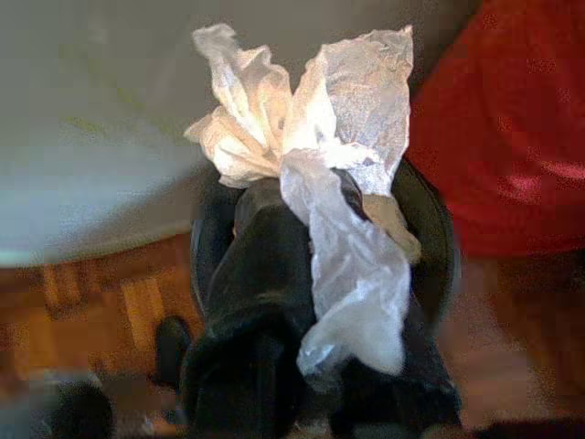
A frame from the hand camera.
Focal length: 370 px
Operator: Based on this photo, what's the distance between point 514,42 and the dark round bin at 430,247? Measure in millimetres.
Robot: Roughly 284 millimetres.
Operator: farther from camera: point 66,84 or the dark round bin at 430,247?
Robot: The dark round bin at 430,247.
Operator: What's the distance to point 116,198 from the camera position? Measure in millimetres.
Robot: Roughly 482 millimetres.
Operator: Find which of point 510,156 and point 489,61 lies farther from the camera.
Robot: Point 510,156.
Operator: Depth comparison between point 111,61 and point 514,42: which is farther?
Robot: Point 111,61.
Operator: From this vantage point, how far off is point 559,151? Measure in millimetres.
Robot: Roughly 225 millimetres.
